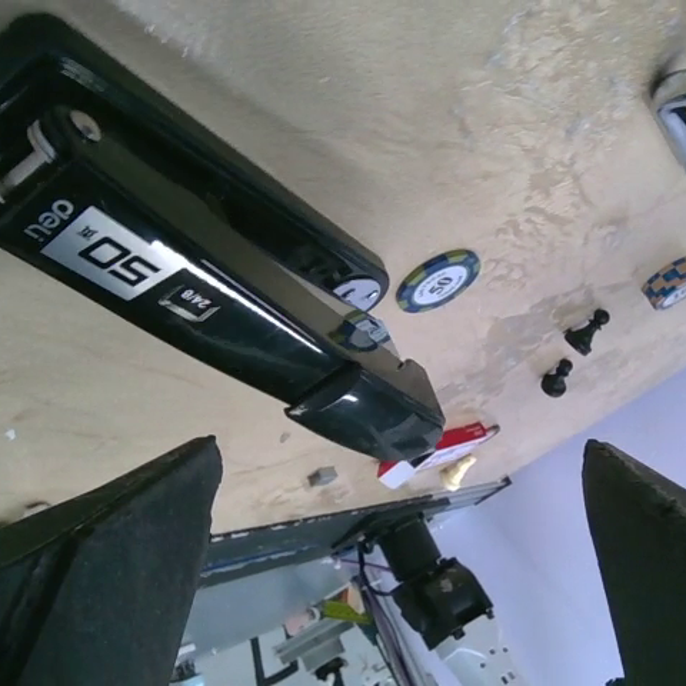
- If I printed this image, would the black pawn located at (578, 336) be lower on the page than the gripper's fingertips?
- no
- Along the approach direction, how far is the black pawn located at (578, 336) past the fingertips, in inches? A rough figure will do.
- around 8 inches
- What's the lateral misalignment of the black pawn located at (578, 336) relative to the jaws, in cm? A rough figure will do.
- 11 centimetres to the right
